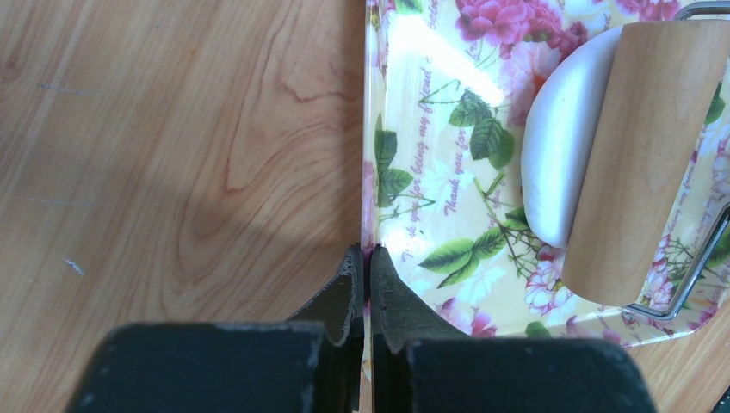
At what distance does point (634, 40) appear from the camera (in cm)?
12.6

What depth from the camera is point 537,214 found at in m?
0.157

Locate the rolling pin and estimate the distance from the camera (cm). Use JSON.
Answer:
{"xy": [646, 155], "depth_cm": 13.1}

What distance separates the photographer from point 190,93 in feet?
0.391

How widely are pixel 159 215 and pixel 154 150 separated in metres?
0.023

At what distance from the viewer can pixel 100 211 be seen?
0.400ft

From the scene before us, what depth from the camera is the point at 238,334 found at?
33 millimetres

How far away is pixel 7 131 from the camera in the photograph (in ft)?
0.357

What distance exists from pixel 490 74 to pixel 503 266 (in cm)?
8.6

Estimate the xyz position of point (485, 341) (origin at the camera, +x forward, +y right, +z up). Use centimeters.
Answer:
(3.3, 1.0, -1.2)

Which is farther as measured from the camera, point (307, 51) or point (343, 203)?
point (343, 203)

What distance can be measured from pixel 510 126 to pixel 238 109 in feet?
0.342

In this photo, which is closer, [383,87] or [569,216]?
[383,87]

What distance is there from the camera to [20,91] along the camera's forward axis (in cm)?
10.7

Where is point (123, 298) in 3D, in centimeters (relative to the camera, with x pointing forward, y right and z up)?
(13.2, -8.9, -3.2)

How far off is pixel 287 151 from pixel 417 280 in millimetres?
78

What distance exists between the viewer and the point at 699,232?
0.209 meters
